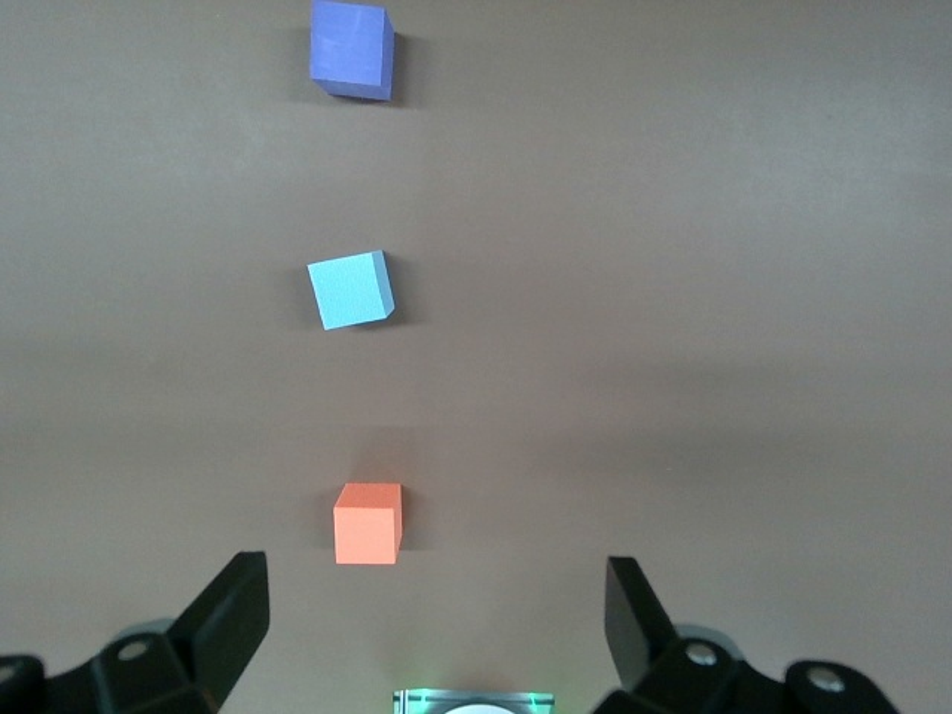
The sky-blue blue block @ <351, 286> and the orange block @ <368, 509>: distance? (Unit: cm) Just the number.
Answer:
22.3
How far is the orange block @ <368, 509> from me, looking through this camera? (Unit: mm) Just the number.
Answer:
574
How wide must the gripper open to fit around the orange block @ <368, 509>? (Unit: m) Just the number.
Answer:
0.065
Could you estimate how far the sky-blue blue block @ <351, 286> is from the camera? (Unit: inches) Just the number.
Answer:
20.3
